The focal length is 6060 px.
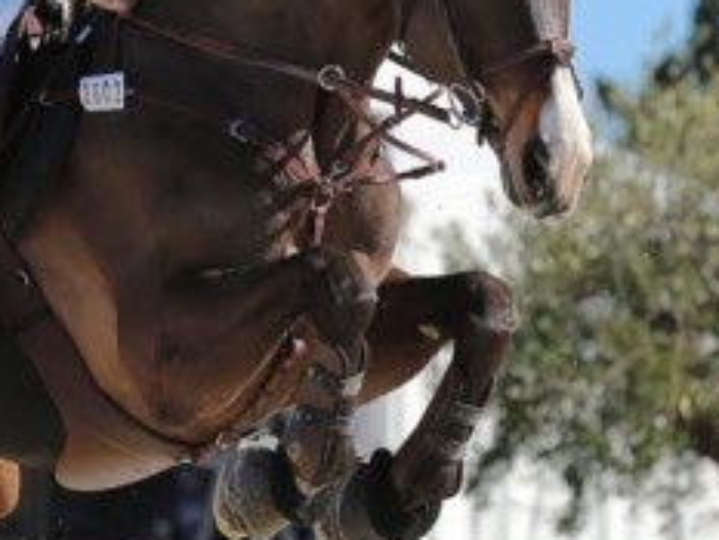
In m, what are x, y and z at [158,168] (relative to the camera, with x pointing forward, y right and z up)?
(9.59, -0.32, 0.16)

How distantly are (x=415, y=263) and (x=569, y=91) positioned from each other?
19159 mm

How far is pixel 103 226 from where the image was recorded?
9.74 meters

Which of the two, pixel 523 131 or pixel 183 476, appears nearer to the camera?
pixel 523 131

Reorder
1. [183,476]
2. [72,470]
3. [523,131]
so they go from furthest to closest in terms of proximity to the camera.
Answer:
[183,476] → [72,470] → [523,131]

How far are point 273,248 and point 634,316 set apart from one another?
20759mm

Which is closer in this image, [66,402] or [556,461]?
[66,402]

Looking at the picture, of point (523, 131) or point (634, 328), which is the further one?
point (634, 328)

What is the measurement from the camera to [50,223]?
10.00m

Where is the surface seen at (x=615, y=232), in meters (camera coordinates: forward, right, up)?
(30.28, 1.28, 0.18)

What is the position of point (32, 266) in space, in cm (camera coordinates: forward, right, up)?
(1010, -55, 1)

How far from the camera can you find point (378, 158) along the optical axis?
9.64 meters

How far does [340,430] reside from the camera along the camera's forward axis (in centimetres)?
912

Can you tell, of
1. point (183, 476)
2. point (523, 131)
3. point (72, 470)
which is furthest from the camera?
point (183, 476)

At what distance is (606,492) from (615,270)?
1.12m

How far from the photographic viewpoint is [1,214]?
1011cm

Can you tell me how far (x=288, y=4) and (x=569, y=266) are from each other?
2013 cm

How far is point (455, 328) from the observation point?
31.4ft

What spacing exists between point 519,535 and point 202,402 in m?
20.4

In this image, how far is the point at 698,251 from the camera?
30232mm

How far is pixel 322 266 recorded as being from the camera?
9.01 m

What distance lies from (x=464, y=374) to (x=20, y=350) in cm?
103

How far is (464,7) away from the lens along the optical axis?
29.3 ft
